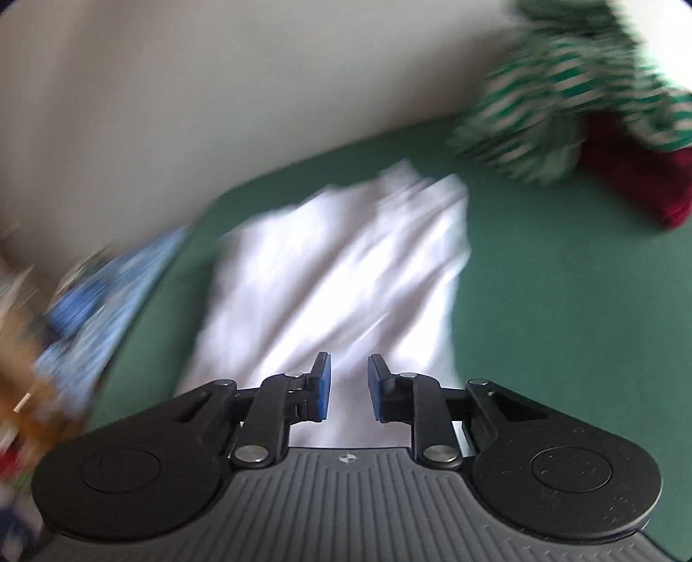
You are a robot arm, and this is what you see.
Find the real distance, not the image one, between point 217,259 and point 469,464. Measure in meters. Roughly is fine. Answer in JSON.
Answer:
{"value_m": 0.40}
Quick one: point 217,259 or point 558,254, which is farther out from the camera? Answer in JSON.
Answer:
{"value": "point 217,259"}
What's the camera's distance to point 219,30? Measure in meters. Roughly is fine. Answer in JSON.
Answer:
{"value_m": 0.40}
Work out which of point 469,464 and point 579,381 is closer to the camera. Answer in JSON.
Answer:
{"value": "point 469,464"}
depth from camera for point 625,293
Measure in meters. Roughly is fine. Answer in JSON.
Answer:
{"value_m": 0.15}
Depth of point 217,493 from the viewer? Measure in meters. Roughly is fine. Answer in JSON.
Answer:
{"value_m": 0.05}
Estimate how far point 579,381 lies from point 219,30 in the physical scene. Measure in meters. Roughly is fine. Answer in JSON.
Answer:
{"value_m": 0.67}
